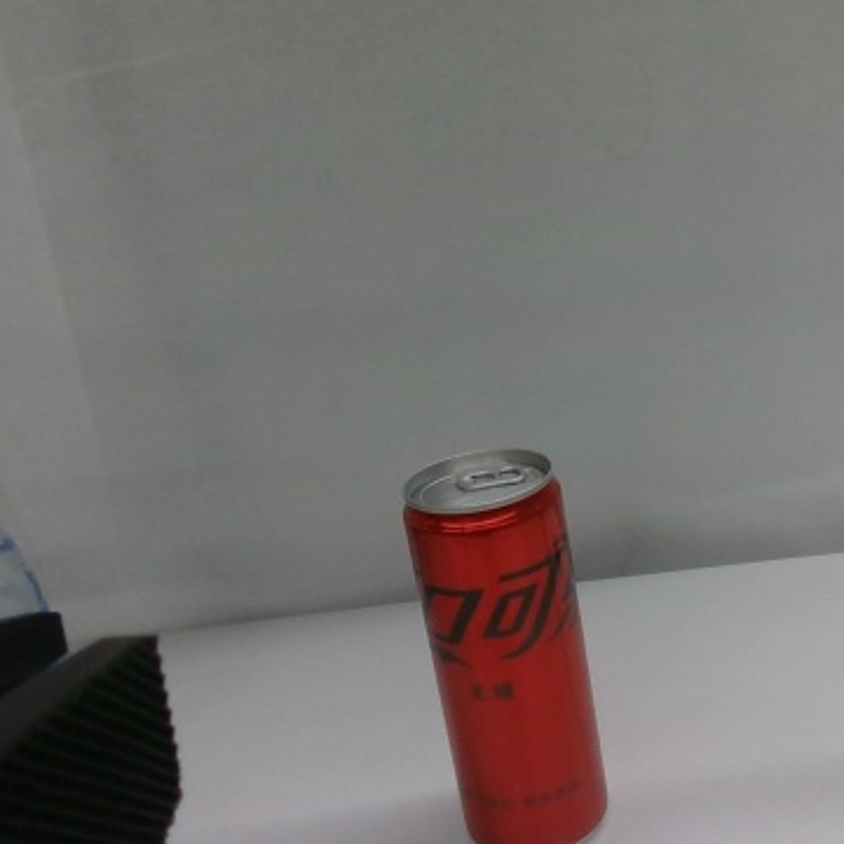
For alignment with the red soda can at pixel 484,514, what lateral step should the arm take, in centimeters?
3.5 centimeters to the left
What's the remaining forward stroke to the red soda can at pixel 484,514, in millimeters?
about 216 millimeters
